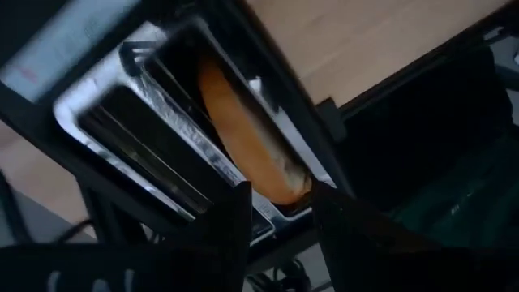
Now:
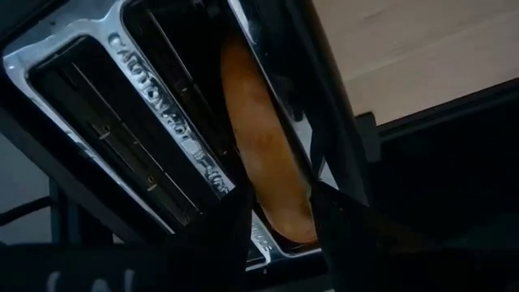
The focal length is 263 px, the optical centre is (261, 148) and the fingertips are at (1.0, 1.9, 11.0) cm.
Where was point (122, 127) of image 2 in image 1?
[142, 147]
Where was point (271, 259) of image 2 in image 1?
[276, 226]
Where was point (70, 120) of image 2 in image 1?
[107, 146]
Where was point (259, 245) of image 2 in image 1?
[266, 214]
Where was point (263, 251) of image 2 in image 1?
[270, 219]
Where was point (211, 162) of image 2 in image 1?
[220, 158]
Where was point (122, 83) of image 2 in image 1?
[144, 111]
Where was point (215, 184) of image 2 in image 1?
[228, 176]
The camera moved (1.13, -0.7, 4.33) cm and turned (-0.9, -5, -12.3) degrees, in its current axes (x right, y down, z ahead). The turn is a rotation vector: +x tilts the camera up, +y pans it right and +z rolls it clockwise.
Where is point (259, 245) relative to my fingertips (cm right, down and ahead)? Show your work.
Match in image 1: (266, 214)
Lens distortion: small
Without the rotation = (266, 214) rotated by (0.9, 5, 12.3) degrees = (275, 212)
Shift in y = 212 - 245 = -33 px
Pixels from centre = 212 - 148 = 64 px
Depth = (focal length * move down - pixels from centre * move ahead) / shift = (263 * (-0.7) - 64 * 4.33) / (-33) = (-184.1 - 277.12) / (-33) = -461.22 / (-33) = 14.0 cm
Right of the camera = (x - centre x) * depth / focal length = (259 - 261) * 14.0 / 263 = -0.1 cm
Down from the camera = (y - centre y) * depth / focal length = (245 - 148) * 14.0 / 263 = 5.2 cm
From the fingertips = (right, down, depth) - fingertips = (-0.1, 5.2, 14.0) - (1.0, 1.9, 11.0) = (-1.1, 3.3, 3.0) cm
Between the fingers? no
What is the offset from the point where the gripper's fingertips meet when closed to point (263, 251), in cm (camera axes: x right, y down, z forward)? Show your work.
Match in image 1: (270, 219)
Lens distortion: small
Without the rotation = (270, 219) rotated by (0.9, 5, 12.3) degrees = (278, 218)
Shift in y = 218 - 251 = -33 px
Pixels from centre = 218 - 148 = 70 px
Depth = (focal length * move down - pixels from centre * move ahead) / shift = (263 * (-0.7) - 70 * 4.33) / (-33) = (-184.1 - 303.1) / (-33) = -487.2 / (-33) = 14.8 cm
Right of the camera = (x - centre x) * depth / focal length = (263 - 261) * 14.8 / 263 = 0.1 cm
Down from the camera = (y - centre y) * depth / focal length = (251 - 148) * 14.8 / 263 = 5.8 cm
From the fingertips = (right, down, depth) - fingertips = (0.1, 5.8, 14.8) - (1.0, 1.9, 11.0) = (-0.9, 3.9, 3.8) cm
Between the fingers? no
